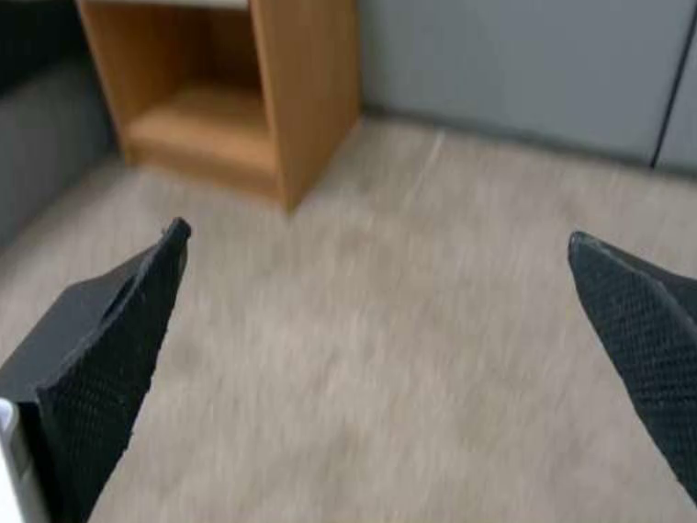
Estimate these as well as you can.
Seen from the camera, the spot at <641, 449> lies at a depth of 450 mm.
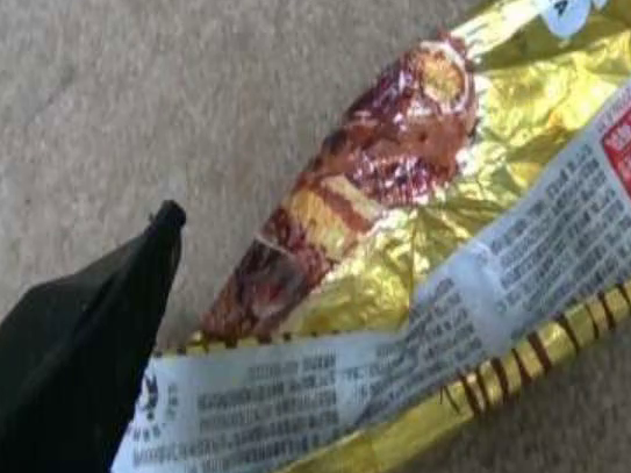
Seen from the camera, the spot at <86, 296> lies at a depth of 93 mm.
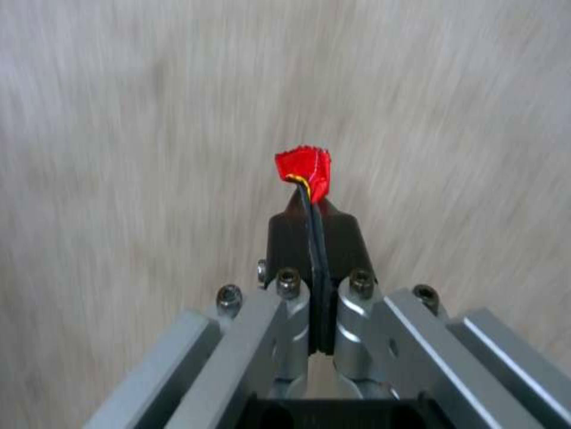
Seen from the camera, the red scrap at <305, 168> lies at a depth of 134 mm.
